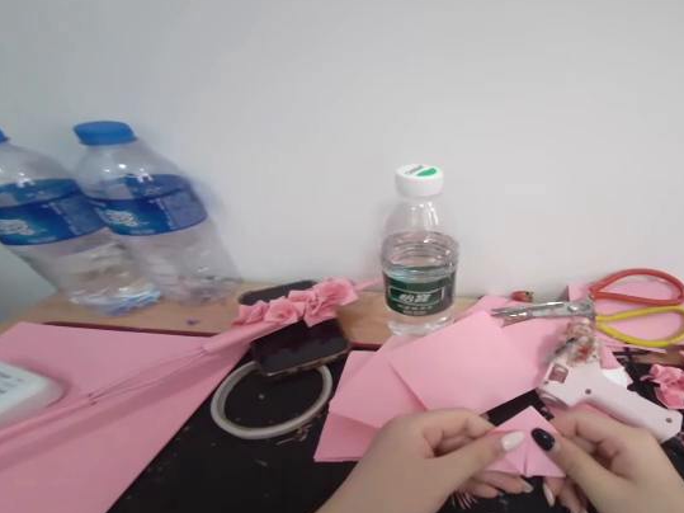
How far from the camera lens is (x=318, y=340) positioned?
42.5 centimetres

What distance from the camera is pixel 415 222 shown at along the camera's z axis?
0.978 ft

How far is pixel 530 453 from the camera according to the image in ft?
0.76

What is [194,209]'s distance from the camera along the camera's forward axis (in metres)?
0.43

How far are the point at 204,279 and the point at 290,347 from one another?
0.16 m

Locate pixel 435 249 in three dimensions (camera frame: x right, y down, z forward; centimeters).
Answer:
(7.1, -0.7, 31.9)

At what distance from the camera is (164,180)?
40.8cm

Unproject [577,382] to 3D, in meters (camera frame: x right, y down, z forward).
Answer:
(0.184, 0.141, 0.289)

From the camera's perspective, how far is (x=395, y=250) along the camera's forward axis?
0.33 metres

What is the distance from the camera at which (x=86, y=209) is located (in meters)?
0.42

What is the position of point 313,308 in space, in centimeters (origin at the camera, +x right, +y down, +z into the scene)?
(-2.1, 6.3, 41.0)

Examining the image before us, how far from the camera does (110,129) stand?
37.8 cm

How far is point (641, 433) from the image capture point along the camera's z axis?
19.8cm
